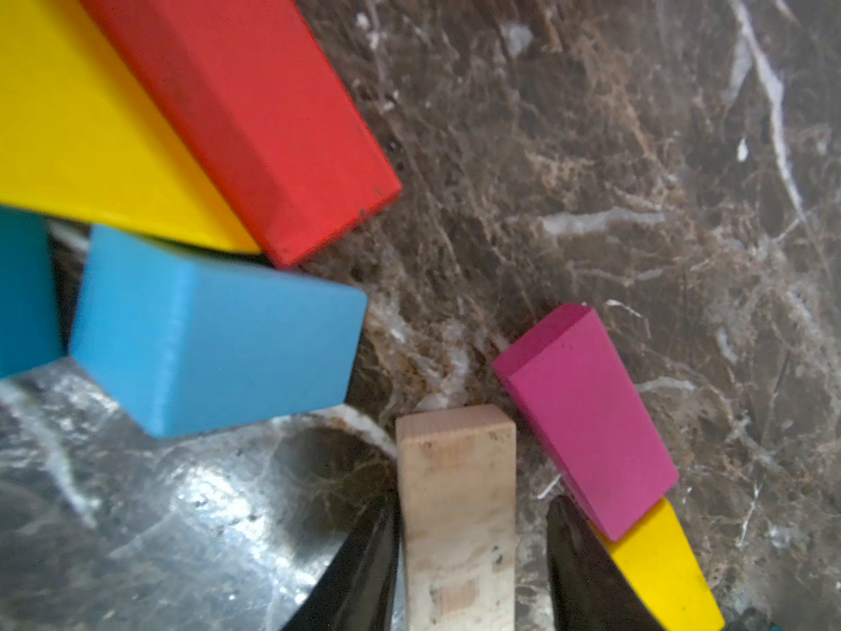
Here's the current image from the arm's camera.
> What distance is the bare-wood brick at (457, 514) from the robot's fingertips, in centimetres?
~0.9 cm
